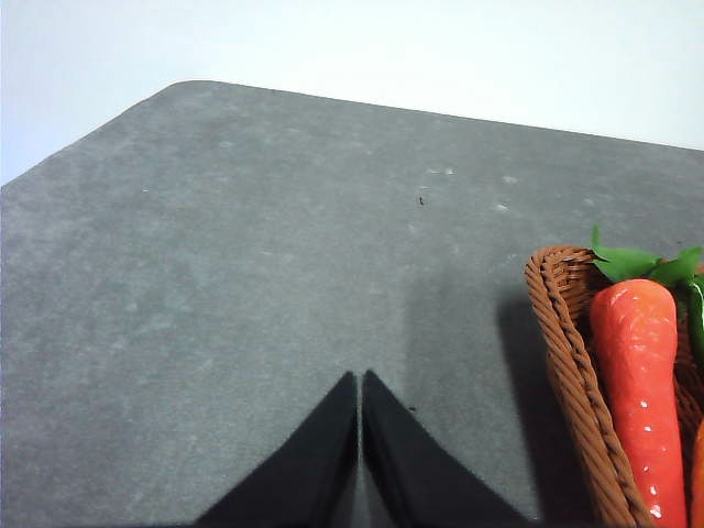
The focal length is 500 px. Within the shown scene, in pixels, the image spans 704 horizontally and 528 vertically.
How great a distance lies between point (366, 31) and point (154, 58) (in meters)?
0.303

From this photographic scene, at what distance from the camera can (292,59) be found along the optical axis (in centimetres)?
69.6

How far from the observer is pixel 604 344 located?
0.259 meters

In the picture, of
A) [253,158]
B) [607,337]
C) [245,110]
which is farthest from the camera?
[245,110]

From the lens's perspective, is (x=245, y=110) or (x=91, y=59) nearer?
(x=245, y=110)

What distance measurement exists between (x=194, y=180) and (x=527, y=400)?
0.343 metres

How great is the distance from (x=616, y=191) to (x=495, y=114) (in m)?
0.228

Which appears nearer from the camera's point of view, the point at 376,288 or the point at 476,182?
the point at 376,288

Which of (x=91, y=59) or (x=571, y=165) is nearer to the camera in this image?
(x=571, y=165)

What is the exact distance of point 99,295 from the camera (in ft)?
1.043

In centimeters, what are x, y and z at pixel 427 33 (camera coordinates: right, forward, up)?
(8.1, 66.2, 30.3)

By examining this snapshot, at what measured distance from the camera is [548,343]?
235mm

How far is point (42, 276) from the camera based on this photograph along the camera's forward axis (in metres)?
0.326

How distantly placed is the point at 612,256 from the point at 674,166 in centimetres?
45.1

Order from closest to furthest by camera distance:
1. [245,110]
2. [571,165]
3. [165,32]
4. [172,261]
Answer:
[172,261], [571,165], [245,110], [165,32]

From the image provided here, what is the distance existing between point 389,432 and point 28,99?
884 millimetres

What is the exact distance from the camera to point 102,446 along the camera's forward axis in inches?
9.18

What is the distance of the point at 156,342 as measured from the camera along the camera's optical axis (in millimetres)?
291

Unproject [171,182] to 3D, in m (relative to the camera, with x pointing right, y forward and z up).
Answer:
(-0.177, 0.455, 0.074)

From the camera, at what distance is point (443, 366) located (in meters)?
0.301

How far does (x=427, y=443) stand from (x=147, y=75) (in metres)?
0.774

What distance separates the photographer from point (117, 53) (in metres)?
0.709

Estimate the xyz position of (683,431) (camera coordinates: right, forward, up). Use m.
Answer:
(0.163, 0.257, -0.086)
